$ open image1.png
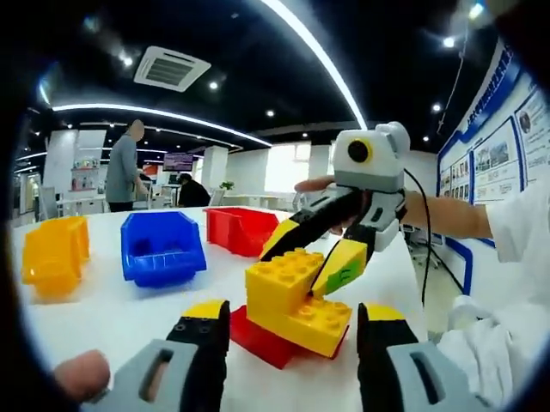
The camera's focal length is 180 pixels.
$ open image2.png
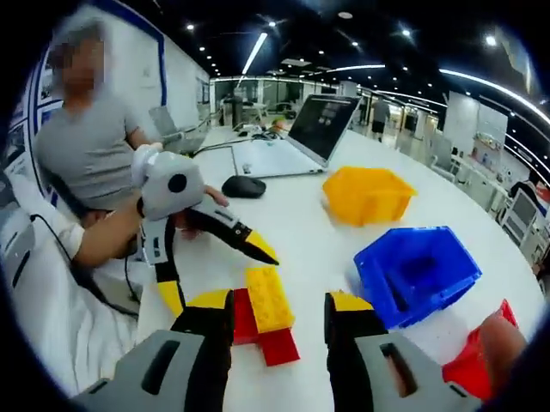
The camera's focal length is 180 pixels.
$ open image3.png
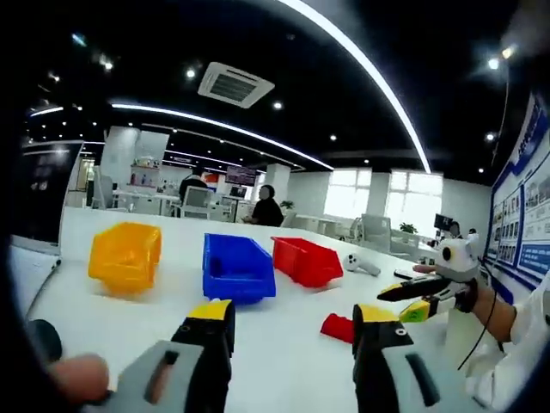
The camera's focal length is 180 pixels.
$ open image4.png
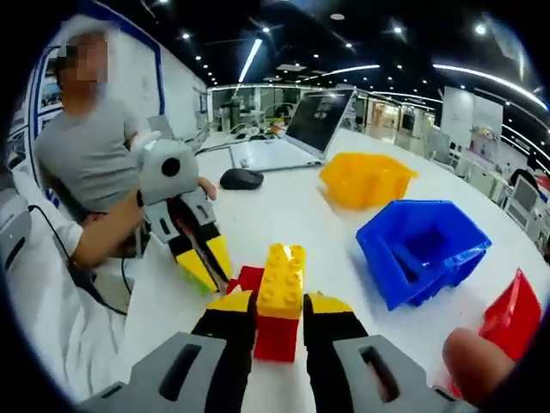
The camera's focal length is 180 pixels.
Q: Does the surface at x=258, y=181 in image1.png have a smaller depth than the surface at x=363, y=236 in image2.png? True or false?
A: False.
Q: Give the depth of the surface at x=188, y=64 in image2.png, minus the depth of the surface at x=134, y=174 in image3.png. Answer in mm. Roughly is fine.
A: 597 mm.
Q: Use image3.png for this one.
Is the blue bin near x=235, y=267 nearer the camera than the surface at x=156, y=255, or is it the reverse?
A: The surface at x=156, y=255.
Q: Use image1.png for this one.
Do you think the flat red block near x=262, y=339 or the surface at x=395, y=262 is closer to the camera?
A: The flat red block near x=262, y=339.
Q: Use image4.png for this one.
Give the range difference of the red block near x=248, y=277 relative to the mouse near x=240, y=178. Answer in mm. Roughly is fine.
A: Approximately -202 mm.
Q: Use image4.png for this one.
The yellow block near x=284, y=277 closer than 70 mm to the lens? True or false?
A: False.
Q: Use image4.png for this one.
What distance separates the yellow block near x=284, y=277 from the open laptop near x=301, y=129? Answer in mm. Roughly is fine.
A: Approximately 616 mm.
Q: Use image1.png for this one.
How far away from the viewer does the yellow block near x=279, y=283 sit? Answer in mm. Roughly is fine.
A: Approximately 97 mm.
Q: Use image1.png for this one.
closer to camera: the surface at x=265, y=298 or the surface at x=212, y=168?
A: The surface at x=265, y=298.
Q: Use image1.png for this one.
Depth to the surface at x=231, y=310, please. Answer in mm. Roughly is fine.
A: Approximately 174 mm.
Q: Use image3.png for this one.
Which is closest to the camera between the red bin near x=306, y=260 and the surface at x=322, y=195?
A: The red bin near x=306, y=260.
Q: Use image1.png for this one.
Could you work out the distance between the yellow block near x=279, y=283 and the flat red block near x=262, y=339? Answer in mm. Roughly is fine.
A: Approximately 61 mm.
